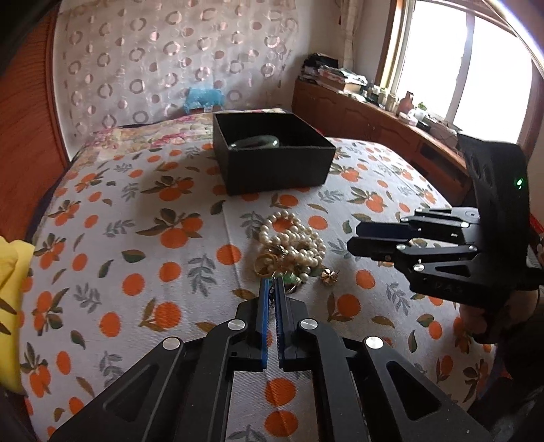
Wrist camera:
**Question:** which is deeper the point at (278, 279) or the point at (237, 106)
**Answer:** The point at (237, 106)

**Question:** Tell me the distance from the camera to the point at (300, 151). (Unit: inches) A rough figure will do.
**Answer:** 8 in

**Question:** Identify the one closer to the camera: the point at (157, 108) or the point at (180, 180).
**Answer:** The point at (180, 180)

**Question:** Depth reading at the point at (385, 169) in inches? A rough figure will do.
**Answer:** 14 in

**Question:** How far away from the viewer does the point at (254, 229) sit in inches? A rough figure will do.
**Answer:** 8 in

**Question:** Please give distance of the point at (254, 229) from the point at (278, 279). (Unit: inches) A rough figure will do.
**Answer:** 3 in

